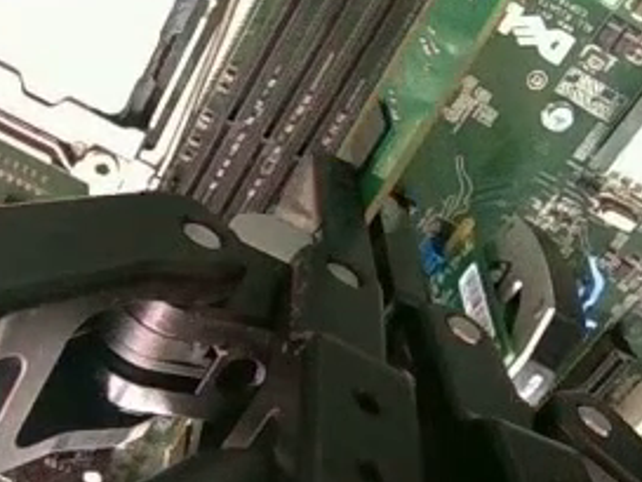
farthest of the surface at [377, 189] and the surface at [339, 285]: The surface at [377, 189].
the surface at [139, 349] range from camera: 11.3 centimeters.
the surface at [243, 116] distance from lens: 24.5 centimeters.
viewer distance to the surface at [111, 12]: 22.8 centimeters.
3D distance between the surface at [377, 189] and the surface at [139, 349]: 6.0 centimeters.
